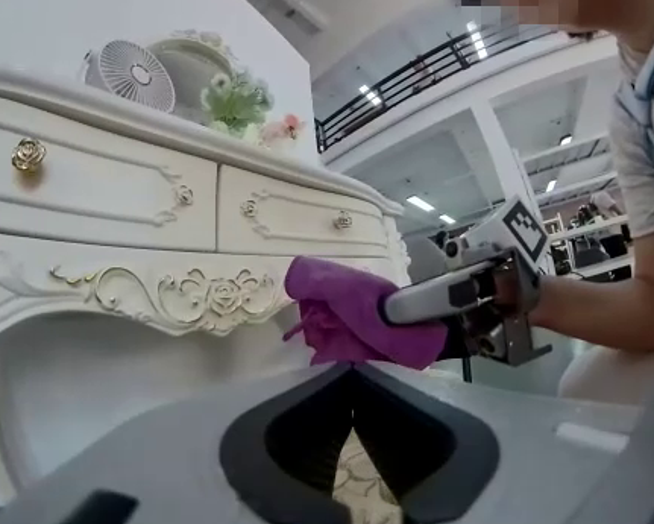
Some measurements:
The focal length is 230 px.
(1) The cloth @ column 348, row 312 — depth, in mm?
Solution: 165 mm
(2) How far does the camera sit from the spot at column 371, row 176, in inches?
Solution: 157.1 in
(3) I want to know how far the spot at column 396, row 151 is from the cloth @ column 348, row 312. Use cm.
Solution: 321.9 cm
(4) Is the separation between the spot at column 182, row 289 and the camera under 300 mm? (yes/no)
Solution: yes
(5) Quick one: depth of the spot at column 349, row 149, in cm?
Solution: 319.5 cm
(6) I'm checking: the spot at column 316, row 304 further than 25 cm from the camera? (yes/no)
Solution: no
